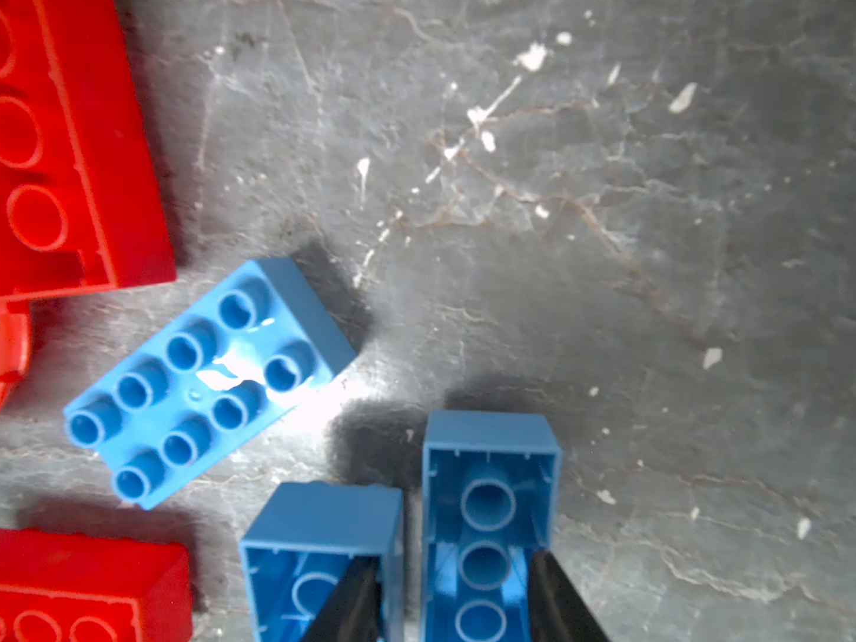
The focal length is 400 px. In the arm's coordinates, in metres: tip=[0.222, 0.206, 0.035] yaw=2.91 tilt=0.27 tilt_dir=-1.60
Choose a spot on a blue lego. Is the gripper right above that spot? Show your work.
Blue lego: at (318, 525)
Going straight down, the gripper lands at: (455, 565)
Error right in the image ≈ -0.030 m
Error up in the image ≈ 0.011 m
Image right, in the arm's axes = (cos(yaw), sin(yaw)) = (cos(2.91), sin(2.91)) = (-0.973, 0.230)
Image up, in the arm's axes = (-sin(yaw), cos(yaw)) = (-0.230, -0.973)
Move = error right × image right + error up × image up = -0.030 × (-0.973, 0.230) + 0.011 × (-0.230, -0.973) = (0.027, -0.018) m
Target = tip + move = (0.222, 0.206) + (0.027, -0.018) = (0.249, 0.188) m
Length of the move = √(0.027² + (-0.018)²) = 0.032 m
Lined up (within 0.02 m)? 0.032 ≥ 0.02, so no
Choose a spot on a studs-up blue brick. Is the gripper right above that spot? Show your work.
Studs-up blue brick: at (255, 346)
Going straight down, the gripper lands at: (455, 565)
Error right in the image ≈ -0.046 m
Error up in the image ≈ 0.049 m
Image right, in the arm's axes = (cos(yaw), sin(yaw)) = (cos(2.91), sin(2.91)) = (-0.973, 0.230)
Image up, in the arm's axes = (-sin(yaw), cos(yaw)) = (-0.230, -0.973)
Move = error right × image right + error up × image up = -0.046 × (-0.973, 0.230) + 0.049 × (-0.230, -0.973) = (0.033, -0.058) m
Target = tip + move = (0.222, 0.206) + (0.033, -0.058) = (0.255, 0.148) m
Length of the move = √(0.033² + (-0.058)²) = 0.067 m
Lined up (within 0.02 m)? 0.067 ≥ 0.02, so no
